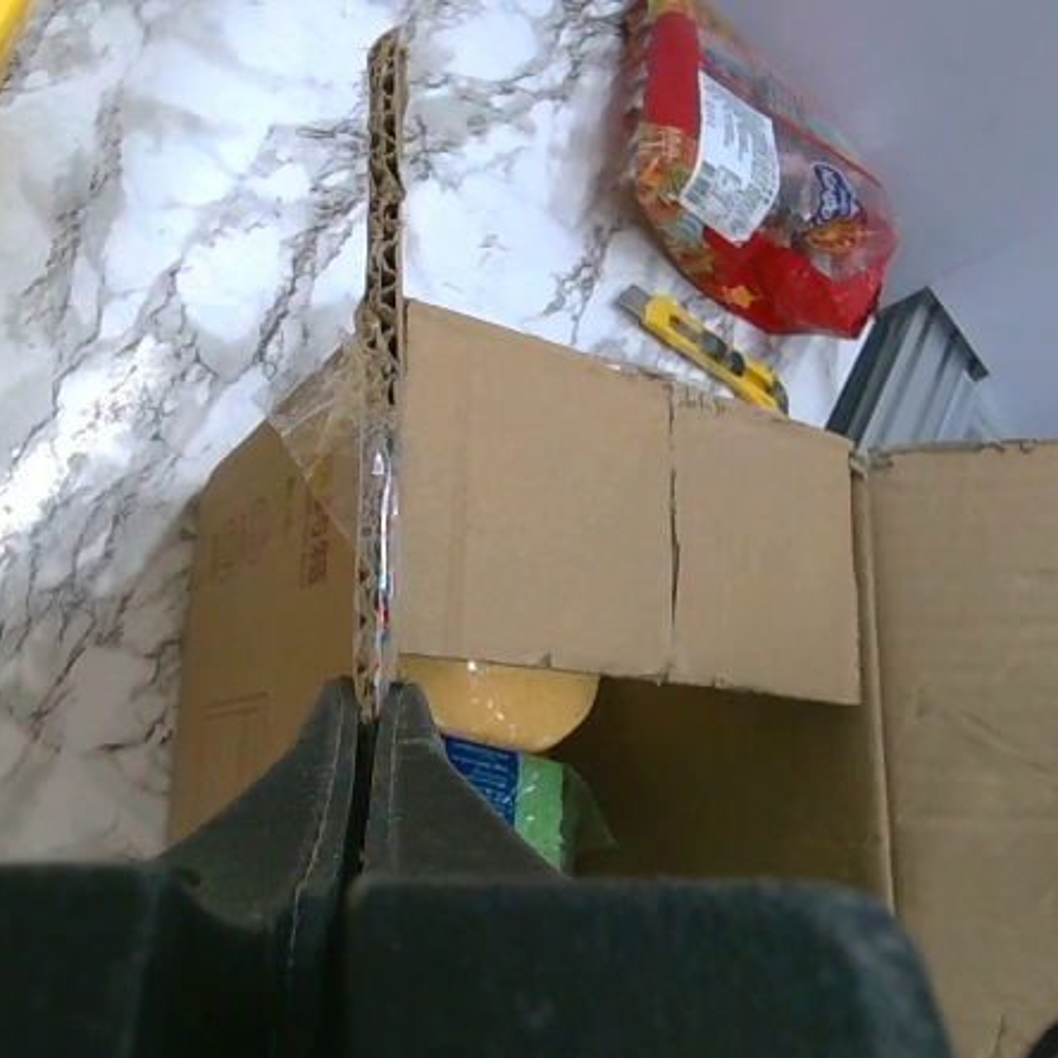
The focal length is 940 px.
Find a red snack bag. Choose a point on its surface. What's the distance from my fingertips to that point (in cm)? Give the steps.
Where the fingertips would meet: at (376, 701), depth ≈ 14.9 cm
Red snack bag: at (768, 215), depth ≈ 55.3 cm
Forward = object depth − fingertip depth = 55.3 − 14.9 = 40.4 cm
Right of the fingertips ≈ 21.6 cm
Down from the fingertips ≈ -23.8 cm
Straight-line distance = √(forward² + right² + down²) = √(40.4² + 21.6² + (-23.8)²) = 51.6 cm
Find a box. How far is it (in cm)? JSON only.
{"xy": [890, 668], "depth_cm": 29.4}
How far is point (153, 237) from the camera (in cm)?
40.5
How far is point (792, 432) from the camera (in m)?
0.284
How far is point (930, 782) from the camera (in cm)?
28.7
